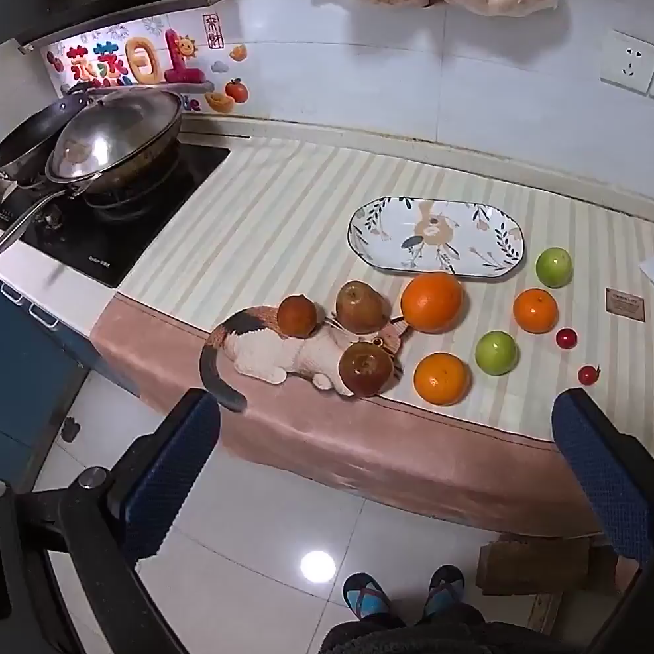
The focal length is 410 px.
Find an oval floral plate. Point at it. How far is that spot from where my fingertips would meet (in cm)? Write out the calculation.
Where the fingertips would meet: pixel (382, 377), depth ≈ 13.1 cm
Oval floral plate: pixel (397, 233), depth ≈ 65.9 cm
Ahead = object depth − fingertip depth = 65.9 − 13.1 = 52.8 cm
Right of the fingertips ≈ 2.4 cm
Down from the fingertips ≈ -9.7 cm
Straight-line distance = √(ahead² + right² + down²) = √(52.8² + 2.4² + (-9.7)²) = 53.7 cm
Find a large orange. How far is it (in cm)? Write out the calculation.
Position in the image: (431, 302)
Opposite edges: (400, 302), (462, 302)
Span in pixels = 462 − 400 = 62 px
Physical span ≈ 8.1 cm
Depth = focal length × physical span / span in pixels = 410 × 8.1 / 62 = 53.6 cm
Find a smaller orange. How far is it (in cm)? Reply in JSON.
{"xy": [533, 308], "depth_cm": 52.3}
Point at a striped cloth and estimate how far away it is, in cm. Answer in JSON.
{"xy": [261, 233], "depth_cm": 67.3}
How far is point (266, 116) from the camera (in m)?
0.83
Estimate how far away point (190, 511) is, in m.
1.02
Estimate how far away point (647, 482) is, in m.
0.07
